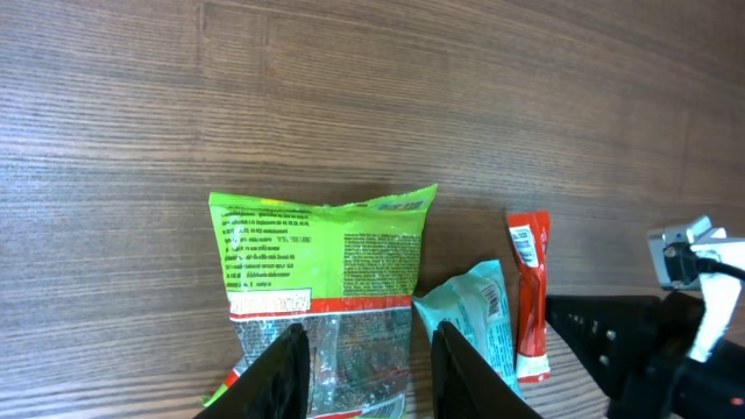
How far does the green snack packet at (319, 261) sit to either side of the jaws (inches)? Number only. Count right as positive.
-1.2
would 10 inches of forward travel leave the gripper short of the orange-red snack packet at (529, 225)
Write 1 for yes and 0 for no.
0
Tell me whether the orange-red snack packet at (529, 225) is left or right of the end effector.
right
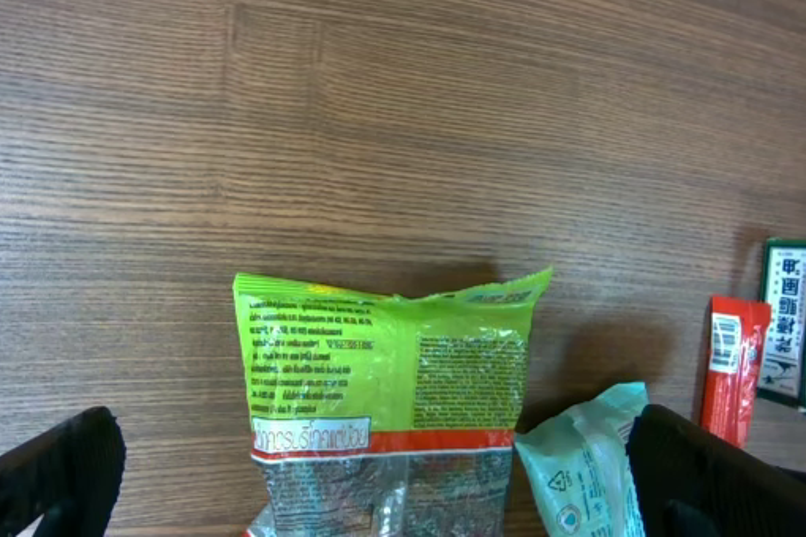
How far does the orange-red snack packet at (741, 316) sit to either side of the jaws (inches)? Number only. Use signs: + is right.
+8.1
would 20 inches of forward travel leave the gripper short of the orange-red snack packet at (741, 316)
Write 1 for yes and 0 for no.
0
